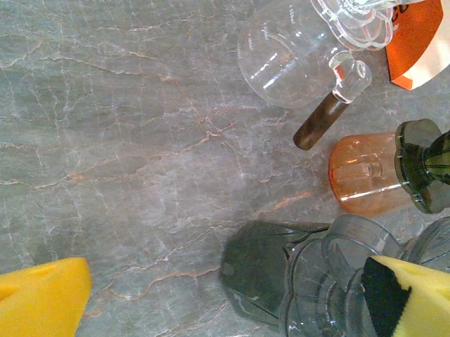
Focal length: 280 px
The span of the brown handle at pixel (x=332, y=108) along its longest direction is 2 in.
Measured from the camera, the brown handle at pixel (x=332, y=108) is 10 in away.
